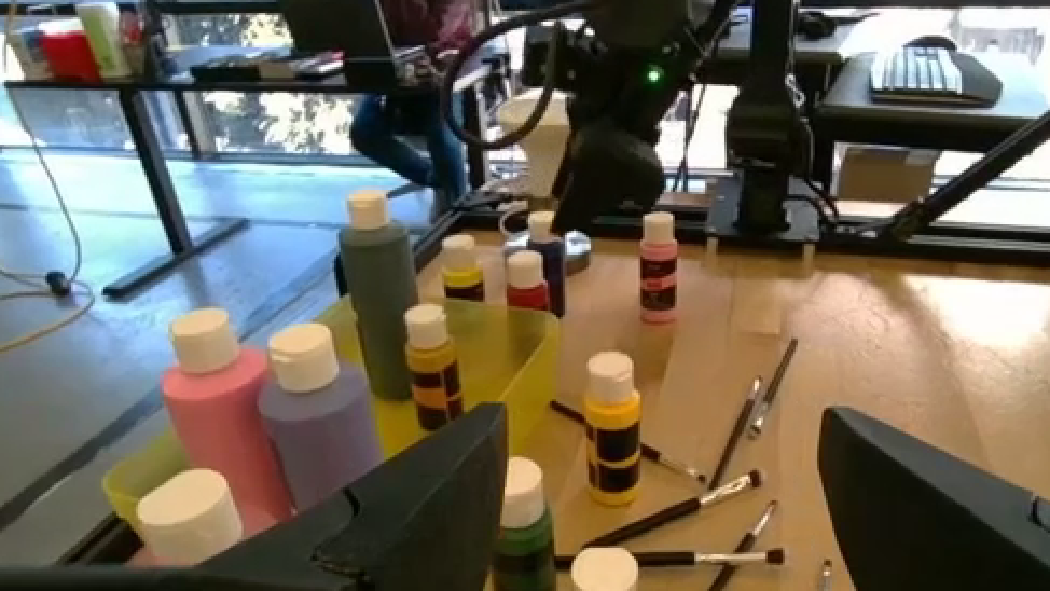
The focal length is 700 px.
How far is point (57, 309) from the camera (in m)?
2.48
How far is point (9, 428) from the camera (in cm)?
189.6
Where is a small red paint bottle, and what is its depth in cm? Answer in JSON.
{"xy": [527, 285], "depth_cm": 55.4}
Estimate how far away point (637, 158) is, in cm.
43.9
